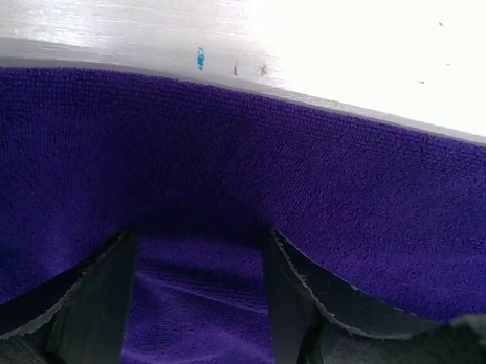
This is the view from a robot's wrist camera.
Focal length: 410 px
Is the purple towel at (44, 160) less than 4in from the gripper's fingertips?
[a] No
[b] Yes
[b]
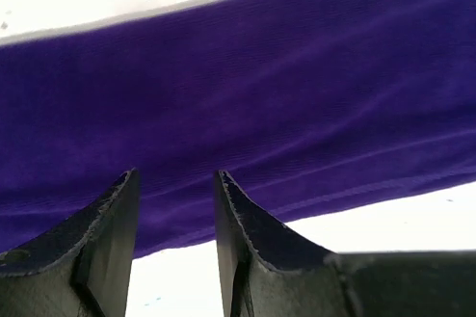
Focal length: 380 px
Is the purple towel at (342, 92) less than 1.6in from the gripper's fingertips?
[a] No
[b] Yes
[a]
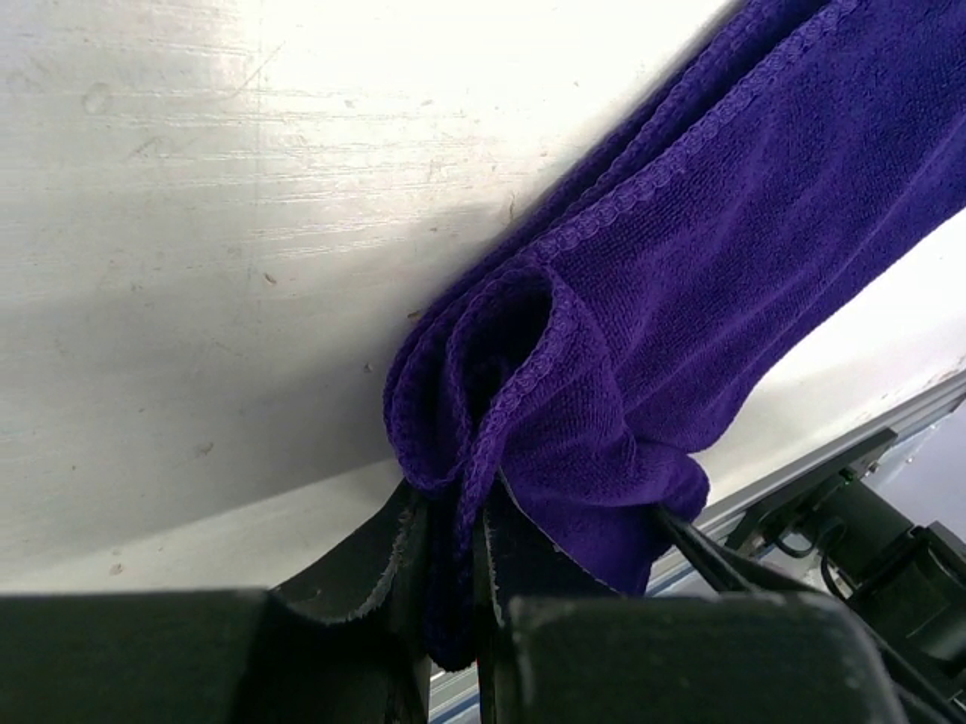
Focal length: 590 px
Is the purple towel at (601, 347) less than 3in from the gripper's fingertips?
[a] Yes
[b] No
[a]
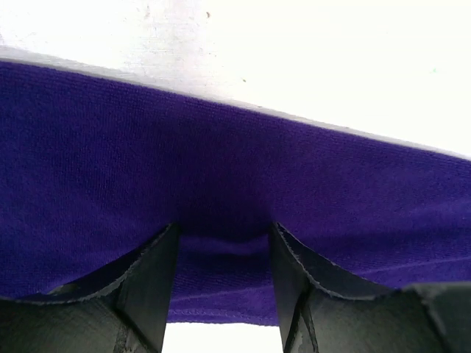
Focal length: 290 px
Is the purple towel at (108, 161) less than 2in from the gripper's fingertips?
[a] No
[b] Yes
[a]
